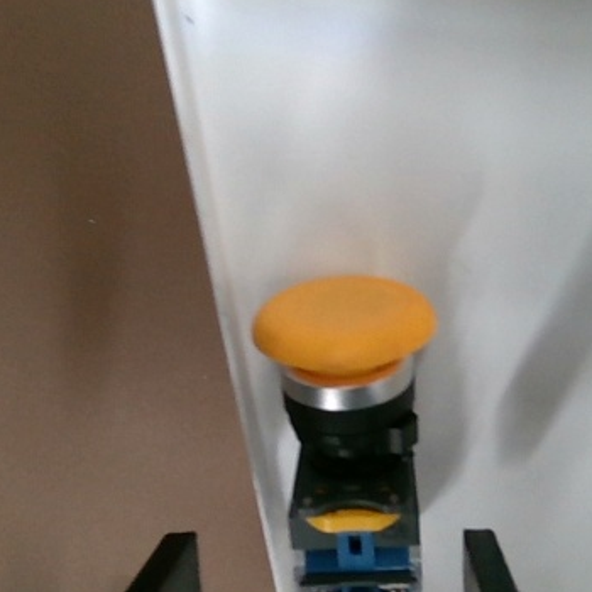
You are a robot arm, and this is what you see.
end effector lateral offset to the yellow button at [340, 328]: 0.4 cm right.
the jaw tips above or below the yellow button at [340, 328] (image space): Below.
